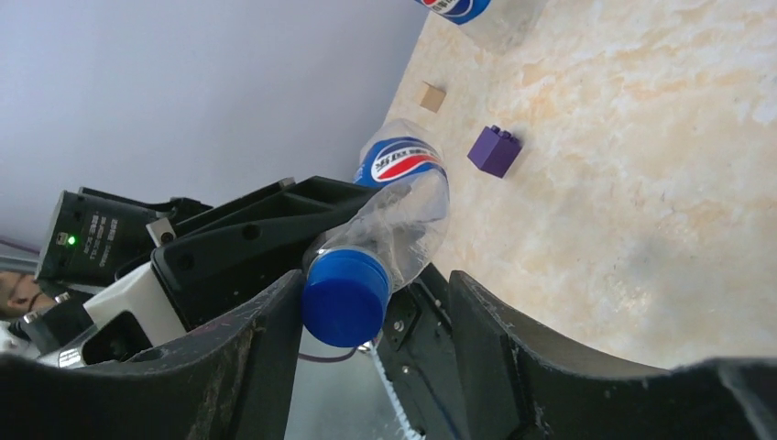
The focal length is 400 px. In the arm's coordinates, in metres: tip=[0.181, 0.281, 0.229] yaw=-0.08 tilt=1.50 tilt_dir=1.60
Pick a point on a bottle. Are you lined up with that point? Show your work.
Bottle: at (365, 258)
Going straight down, the gripper lands at: (378, 277)
Gap right in the picture ≈ 0.008 m, after correcting for the viewing angle (in raw pixels, the point is left of the landing spot)
Gap up in the picture ≈ 0.002 m
Picture right, in the arm's axes = (cos(yaw), sin(yaw)) = (cos(-0.08), sin(-0.08)) = (0.997, -0.080)
Picture up, in the arm's axes = (-sin(yaw), cos(yaw)) = (0.080, 0.997)
Move = gap right × picture right + gap up × picture up = 0.008 × (0.997, -0.080) + 0.002 × (0.080, 0.997) = (0.008, 0.001) m
Target = tip + move = (0.181, 0.281) + (0.008, 0.001) = (0.189, 0.282) m
Distance to move = √(0.008² + 0.001²) = 0.008 m
Lined up (within 0.02 m)? 0.008 < 0.02, so yes
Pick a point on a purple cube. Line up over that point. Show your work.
Purple cube: at (497, 147)
Going straight down, the gripper lands at: (378, 277)
Gap right in the picture ≈ -0.070 m, after correcting for the viewing angle (in raw pixels, the point is right of the landing spot)
Gap up in the picture ≈ 0.213 m
Picture right, in the arm's axes = (cos(yaw), sin(yaw)) = (cos(-0.08), sin(-0.08)) = (0.997, -0.080)
Picture up, in the arm's axes = (-sin(yaw), cos(yaw)) = (0.080, 0.997)
Move = gap right × picture right + gap up × picture up = -0.070 × (0.997, -0.080) + 0.213 × (0.080, 0.997) = (-0.053, 0.218) m
Target = tip + move = (0.181, 0.281) + (-0.053, 0.218) = (0.128, 0.499) m
Distance to move = √((-0.053)² + 0.218²) = 0.224 m
Lined up before the move (within 0.02 m)? 0.224 ≥ 0.02, so no
